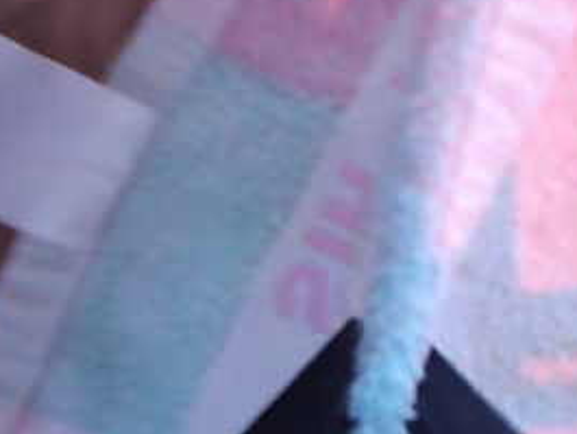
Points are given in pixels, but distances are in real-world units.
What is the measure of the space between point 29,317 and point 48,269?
0.01 m

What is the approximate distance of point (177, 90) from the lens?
0.20m

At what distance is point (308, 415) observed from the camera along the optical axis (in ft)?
0.34

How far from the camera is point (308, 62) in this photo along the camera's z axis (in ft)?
0.67

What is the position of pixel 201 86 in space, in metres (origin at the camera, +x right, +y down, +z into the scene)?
(-0.018, -0.027, 0.204)

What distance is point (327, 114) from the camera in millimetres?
204

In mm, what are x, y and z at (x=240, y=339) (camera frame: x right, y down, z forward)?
(-10, 25, 205)

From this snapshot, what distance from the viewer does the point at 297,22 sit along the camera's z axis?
0.20 meters

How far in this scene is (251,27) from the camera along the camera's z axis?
0.20 metres

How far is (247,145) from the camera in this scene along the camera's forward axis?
0.675 feet

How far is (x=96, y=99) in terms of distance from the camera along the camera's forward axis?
201 mm

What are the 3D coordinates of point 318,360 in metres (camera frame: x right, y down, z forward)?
(0.004, 0.017, 0.119)

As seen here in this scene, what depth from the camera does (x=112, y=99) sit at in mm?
201
